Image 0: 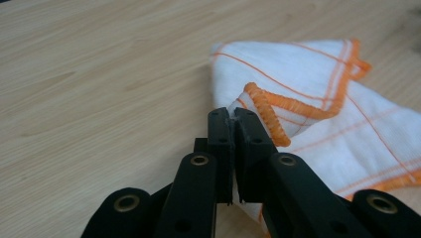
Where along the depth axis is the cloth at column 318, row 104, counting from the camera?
174 mm
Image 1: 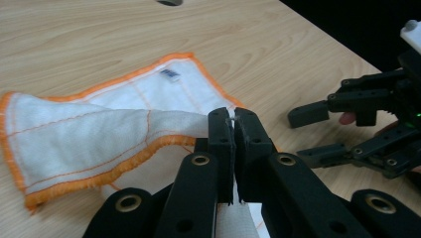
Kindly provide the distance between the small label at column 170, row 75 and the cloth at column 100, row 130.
111 mm
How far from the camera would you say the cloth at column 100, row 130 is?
152 mm
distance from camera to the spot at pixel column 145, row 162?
176 mm
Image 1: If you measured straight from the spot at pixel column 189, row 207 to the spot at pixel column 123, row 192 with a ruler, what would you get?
21 mm
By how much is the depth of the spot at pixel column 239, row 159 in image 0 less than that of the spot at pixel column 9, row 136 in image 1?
63 mm
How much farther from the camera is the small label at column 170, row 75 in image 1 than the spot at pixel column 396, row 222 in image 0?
190 mm
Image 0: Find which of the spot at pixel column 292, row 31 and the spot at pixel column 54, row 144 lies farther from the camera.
the spot at pixel column 292, row 31
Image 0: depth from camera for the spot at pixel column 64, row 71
219 mm
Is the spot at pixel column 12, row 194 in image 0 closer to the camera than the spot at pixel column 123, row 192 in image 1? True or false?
false
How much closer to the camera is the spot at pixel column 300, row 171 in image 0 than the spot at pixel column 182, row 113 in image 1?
76 mm
